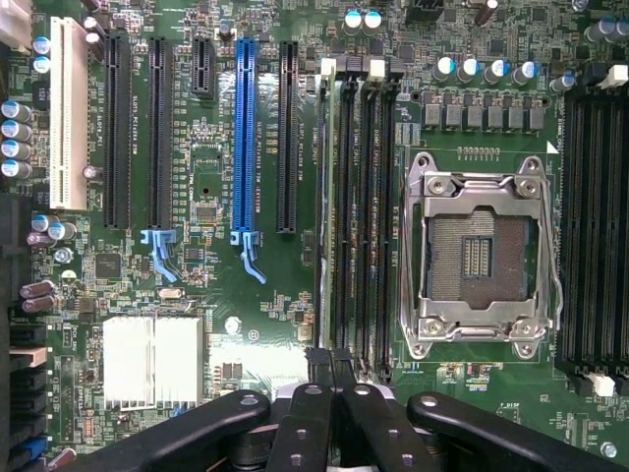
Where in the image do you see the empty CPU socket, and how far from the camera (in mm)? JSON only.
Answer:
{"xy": [478, 254], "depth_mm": 192}

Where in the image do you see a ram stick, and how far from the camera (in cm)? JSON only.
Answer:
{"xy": [328, 207], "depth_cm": 16.1}

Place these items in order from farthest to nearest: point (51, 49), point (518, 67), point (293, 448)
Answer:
point (518, 67), point (51, 49), point (293, 448)

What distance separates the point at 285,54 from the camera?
18.2 cm

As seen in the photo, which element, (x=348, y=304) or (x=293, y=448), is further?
(x=348, y=304)

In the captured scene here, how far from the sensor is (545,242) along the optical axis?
0.635ft

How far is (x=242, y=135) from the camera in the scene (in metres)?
0.182

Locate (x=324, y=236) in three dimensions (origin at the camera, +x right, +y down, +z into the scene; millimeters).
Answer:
(5, -2, 169)

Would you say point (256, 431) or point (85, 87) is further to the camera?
point (85, 87)

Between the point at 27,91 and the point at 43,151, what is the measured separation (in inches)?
1.17

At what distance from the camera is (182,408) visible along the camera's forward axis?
0.189 m

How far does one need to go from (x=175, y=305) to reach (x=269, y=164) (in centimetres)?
8.3

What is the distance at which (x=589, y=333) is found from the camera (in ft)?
0.638

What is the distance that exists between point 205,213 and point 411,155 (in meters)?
0.105

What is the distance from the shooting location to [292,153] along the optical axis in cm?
18.8

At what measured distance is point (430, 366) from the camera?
0.195m

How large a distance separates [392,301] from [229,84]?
0.134 metres

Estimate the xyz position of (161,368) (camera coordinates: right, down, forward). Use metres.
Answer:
(-0.072, 0.060, 0.182)

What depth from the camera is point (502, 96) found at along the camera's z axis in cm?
19.3
